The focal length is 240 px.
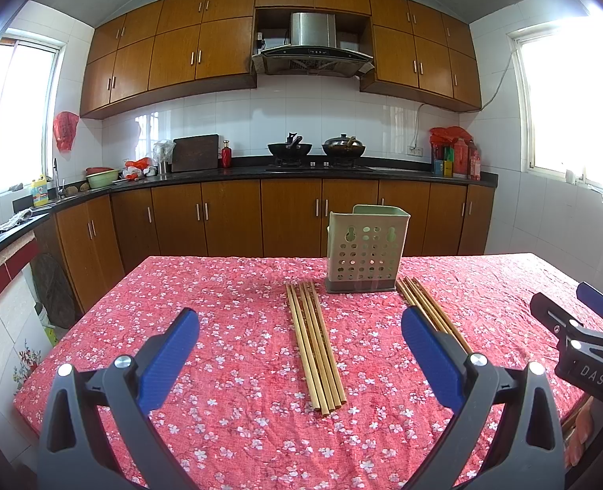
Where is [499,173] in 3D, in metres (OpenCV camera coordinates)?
(1.697, -0.607, 1.502)

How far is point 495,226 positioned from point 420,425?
7.137 ft

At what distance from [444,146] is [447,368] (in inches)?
93.91

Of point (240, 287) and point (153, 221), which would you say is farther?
point (153, 221)

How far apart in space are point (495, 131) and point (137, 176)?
3142 millimetres

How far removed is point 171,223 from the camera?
4.828 ft

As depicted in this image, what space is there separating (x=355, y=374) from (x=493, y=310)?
30.3 cm

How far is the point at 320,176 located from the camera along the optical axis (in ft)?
4.81

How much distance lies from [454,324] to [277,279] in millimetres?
332

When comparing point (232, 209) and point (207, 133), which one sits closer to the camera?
point (232, 209)

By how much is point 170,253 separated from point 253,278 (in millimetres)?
1360

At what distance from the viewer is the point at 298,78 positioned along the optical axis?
5.644ft

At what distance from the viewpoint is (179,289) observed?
412mm

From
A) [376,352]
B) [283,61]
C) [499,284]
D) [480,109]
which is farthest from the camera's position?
[480,109]

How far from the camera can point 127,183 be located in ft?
4.81

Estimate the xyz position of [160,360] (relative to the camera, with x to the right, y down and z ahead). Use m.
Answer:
(-0.051, 0.042, 0.070)

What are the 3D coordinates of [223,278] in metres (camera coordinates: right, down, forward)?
(-0.155, 0.066, 0.463)

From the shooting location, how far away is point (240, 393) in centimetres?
22.1

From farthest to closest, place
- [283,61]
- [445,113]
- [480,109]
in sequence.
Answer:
[445,113] > [480,109] > [283,61]

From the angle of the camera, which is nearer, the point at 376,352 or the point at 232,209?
the point at 376,352

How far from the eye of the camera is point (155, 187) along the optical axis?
1377 millimetres

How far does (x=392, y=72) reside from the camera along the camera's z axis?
141.6cm

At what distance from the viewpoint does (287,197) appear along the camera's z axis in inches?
58.88
